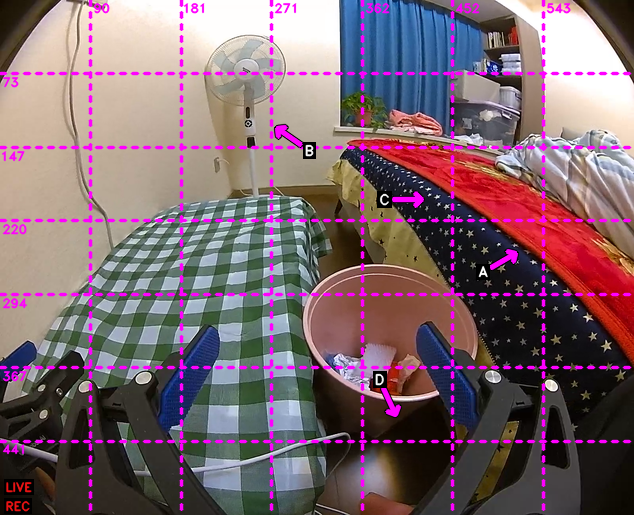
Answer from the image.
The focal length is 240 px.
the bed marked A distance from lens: 22.7 cm
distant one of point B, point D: point B
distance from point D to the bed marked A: 25.6 cm
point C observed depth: 44.0 cm
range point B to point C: 133.0 cm
